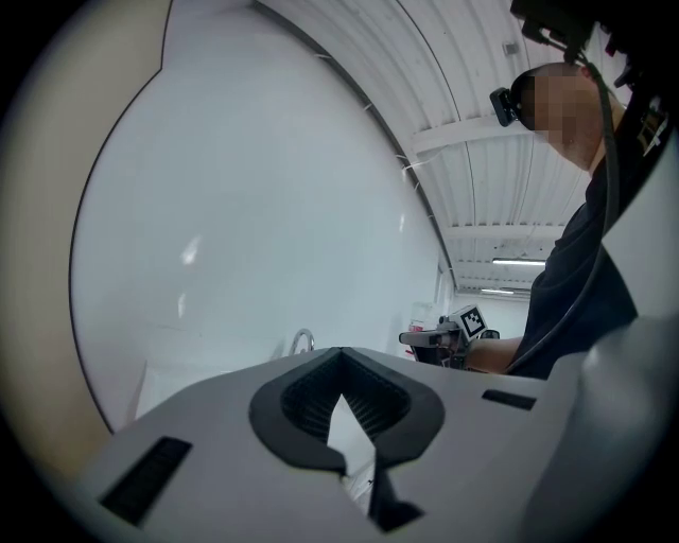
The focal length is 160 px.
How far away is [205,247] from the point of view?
1.406ft

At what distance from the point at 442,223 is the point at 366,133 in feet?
6.791

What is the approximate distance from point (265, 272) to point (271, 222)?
201 mm

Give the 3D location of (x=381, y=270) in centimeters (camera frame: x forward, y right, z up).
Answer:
(123.2, 32.3, 0.4)

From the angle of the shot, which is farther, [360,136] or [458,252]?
[458,252]

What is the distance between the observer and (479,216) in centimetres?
205.9

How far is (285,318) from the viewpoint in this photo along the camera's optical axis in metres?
0.659

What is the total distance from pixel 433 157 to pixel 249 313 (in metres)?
2.135

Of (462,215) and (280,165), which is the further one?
(462,215)

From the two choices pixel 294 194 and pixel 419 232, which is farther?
pixel 419 232

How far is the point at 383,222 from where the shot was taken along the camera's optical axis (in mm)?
1240

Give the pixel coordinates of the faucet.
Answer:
(302,340)

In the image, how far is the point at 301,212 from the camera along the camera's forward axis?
27.46 inches

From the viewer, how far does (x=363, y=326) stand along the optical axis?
1085mm

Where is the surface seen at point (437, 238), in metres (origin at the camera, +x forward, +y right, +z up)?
(2.815, 1.903, 0.655)

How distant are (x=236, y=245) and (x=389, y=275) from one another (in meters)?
1.161

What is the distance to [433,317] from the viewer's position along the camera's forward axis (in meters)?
1.148

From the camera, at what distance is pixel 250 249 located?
1.791ft
